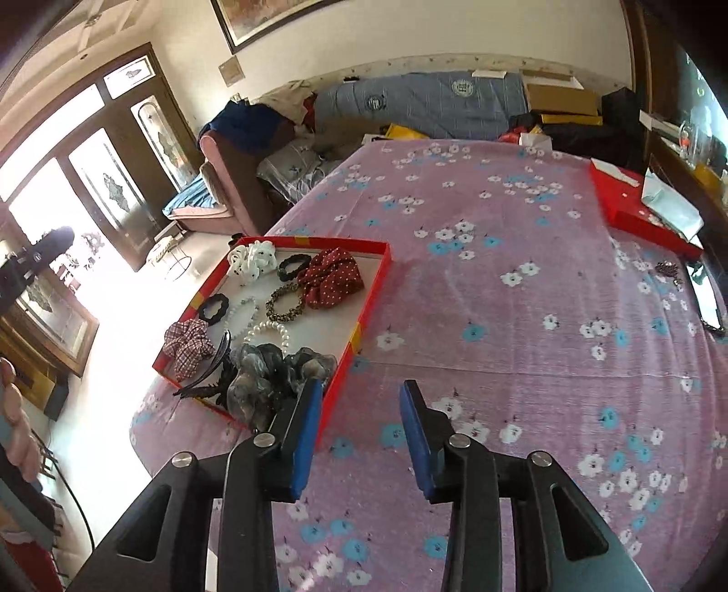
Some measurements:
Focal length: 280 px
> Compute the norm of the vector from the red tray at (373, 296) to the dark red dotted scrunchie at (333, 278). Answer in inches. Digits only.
2.0
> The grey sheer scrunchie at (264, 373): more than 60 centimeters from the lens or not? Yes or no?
no
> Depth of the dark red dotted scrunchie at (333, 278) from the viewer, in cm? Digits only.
31.7
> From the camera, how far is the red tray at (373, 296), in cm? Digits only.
31.4
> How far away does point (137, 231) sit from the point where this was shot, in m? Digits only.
2.453
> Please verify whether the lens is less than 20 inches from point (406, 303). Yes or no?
yes
